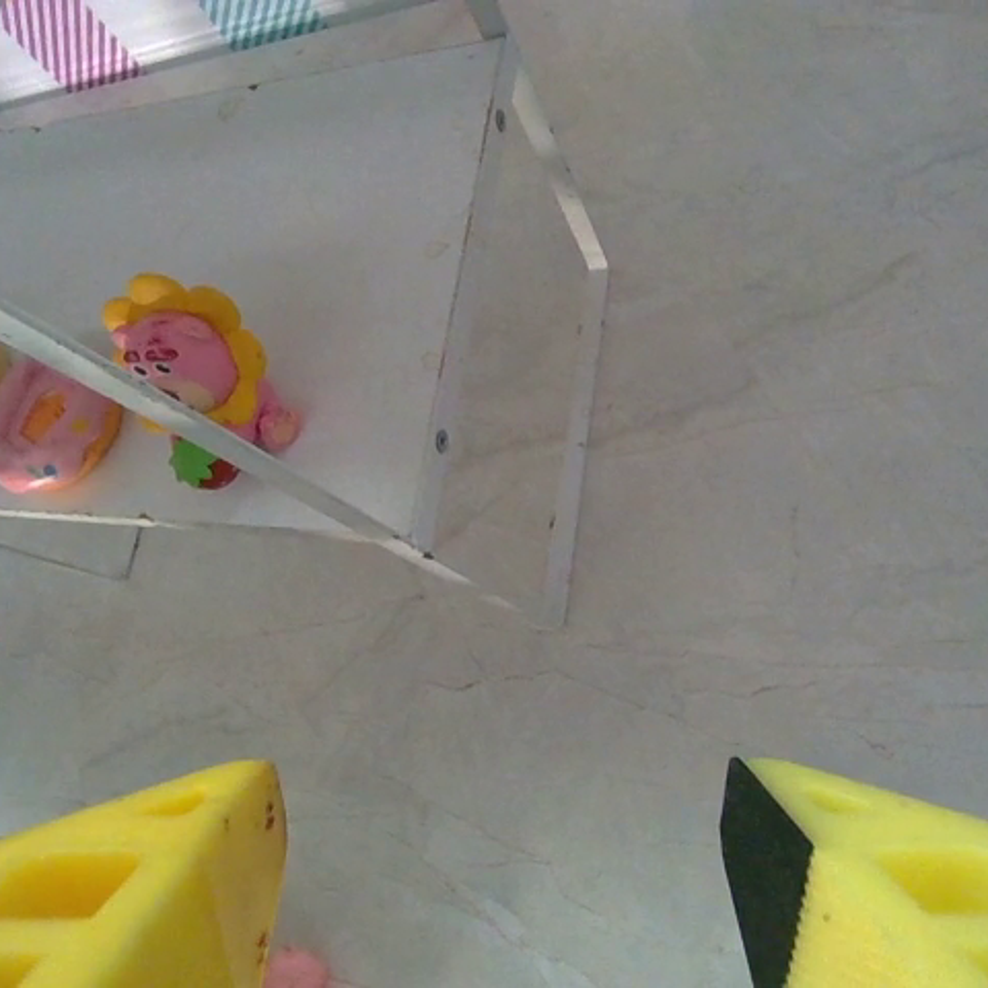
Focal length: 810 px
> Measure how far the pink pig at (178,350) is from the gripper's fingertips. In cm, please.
~19 cm
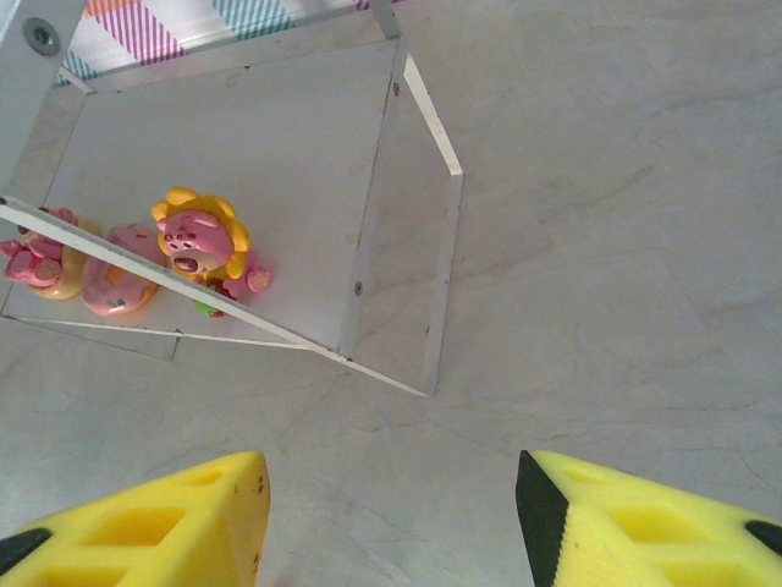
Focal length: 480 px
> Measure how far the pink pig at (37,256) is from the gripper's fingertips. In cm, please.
~32 cm
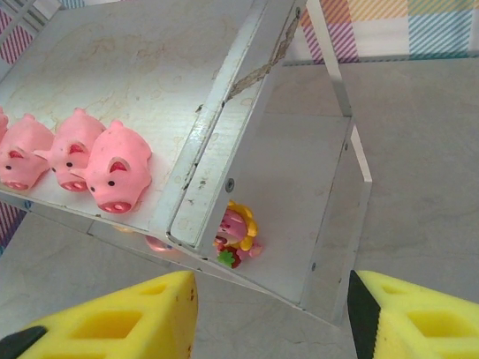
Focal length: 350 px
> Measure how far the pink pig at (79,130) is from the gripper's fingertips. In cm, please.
~16 cm
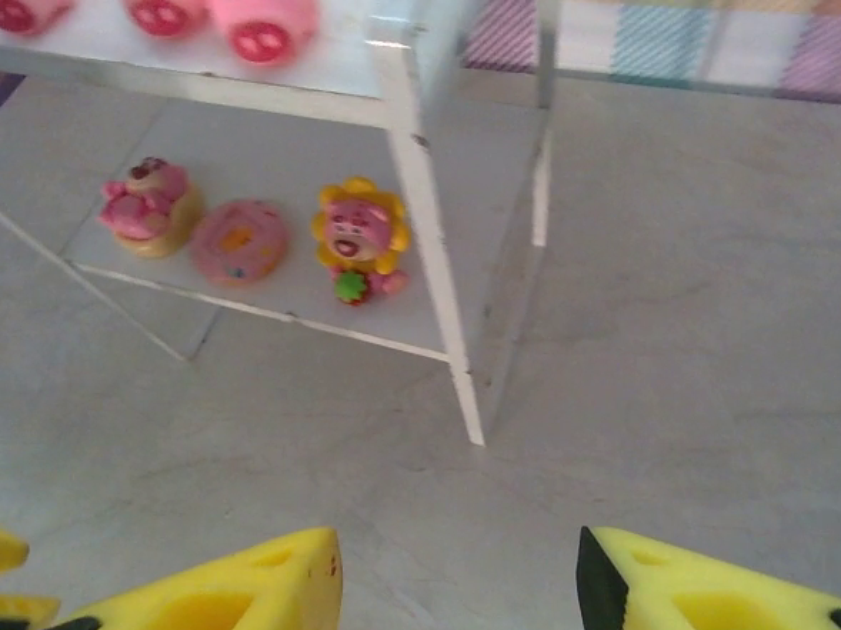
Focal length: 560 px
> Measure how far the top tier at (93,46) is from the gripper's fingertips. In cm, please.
~20 cm
